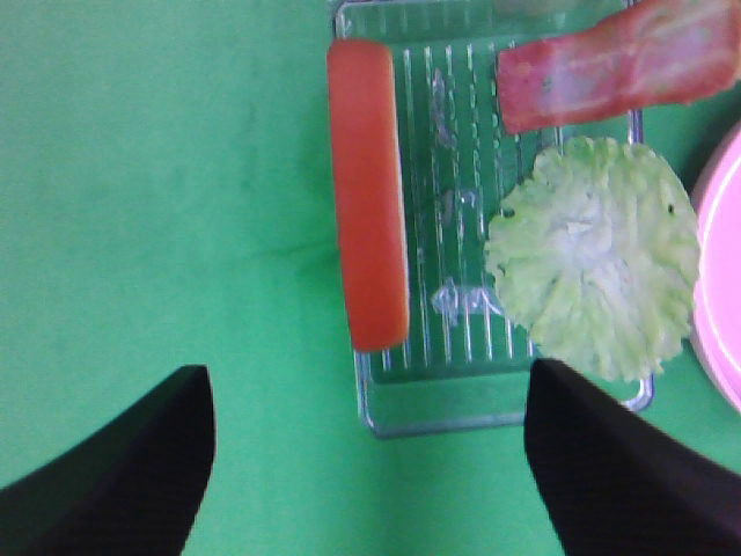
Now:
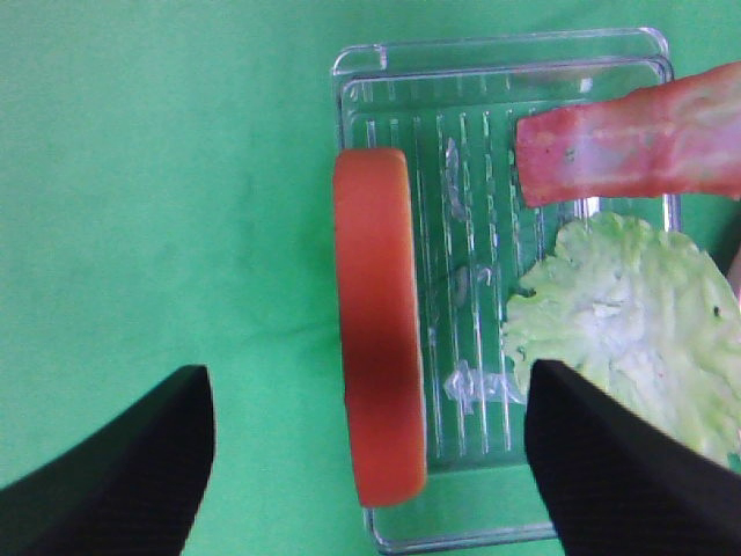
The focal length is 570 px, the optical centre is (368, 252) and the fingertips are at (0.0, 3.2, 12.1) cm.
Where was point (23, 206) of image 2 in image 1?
[44, 133]
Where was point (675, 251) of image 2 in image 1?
[637, 161]
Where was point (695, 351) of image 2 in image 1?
[654, 250]
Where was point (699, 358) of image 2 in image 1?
[657, 256]
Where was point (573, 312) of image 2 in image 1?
[549, 230]
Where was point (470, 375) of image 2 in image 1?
[455, 291]
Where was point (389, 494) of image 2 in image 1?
[379, 337]
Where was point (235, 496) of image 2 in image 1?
[242, 401]
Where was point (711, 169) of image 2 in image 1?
[666, 81]
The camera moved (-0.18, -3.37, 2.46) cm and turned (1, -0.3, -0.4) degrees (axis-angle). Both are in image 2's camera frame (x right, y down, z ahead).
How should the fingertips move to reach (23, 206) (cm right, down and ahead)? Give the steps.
Same point in image 1: (44, 133)
Lens distortion: small
With the camera's turn undone = (44, 133) rotated by (-1, 0.3, 0.4) degrees = (50, 141)
Parallax in y = 141 - 206 = -65 px
Pixels from centre = 141 - 252 = -111 px
Depth = (focal length × move down - pixels from centre × move ahead) / parallax = (570 × (-3.37) - (-111) × 2.46) / (-65) = (-1920.9 - (-273.06)) / (-65) = -1647.84 / (-65) = 25.4 cm
Right of the camera ≈ -15.2 cm
Down from the camera ≈ -2.0 cm
From the fingertips = (right, down, depth) - fingertips = (-15.2, -2.0, 25.4) - (0.0, 3.2, 12.1) = (-15.2, -5.2, 13.3) cm
If I closed now, would that point be between the fingertips? no
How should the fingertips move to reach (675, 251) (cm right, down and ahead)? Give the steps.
Same point in image 1: (637, 161)
Lens distortion: small
With the camera's turn undone = (637, 161) rotated by (-1, 0.3, 0.4) degrees = (641, 173)
Parallax in y = 173 - 251 = -78 px
Pixels from centre = 173 - 252 = -79 px
Depth = (focal length × move down - pixels from centre × move ahead) / parallax = (570 × (-3.37) - (-79) × 2.46) / (-78) = (-1920.9 - (-194.34)) / (-78) = -1726.56 / (-78) = 22.1 cm
Right of the camera ≈ 11.7 cm
Down from the camera ≈ 0.0 cm
From the fingertips = (right, down, depth) - fingertips = (11.7, 0.0, 22.1) - (0.0, 3.2, 12.1) = (11.7, -3.2, 10.0) cm
If I closed now, would that point be between the fingertips? no
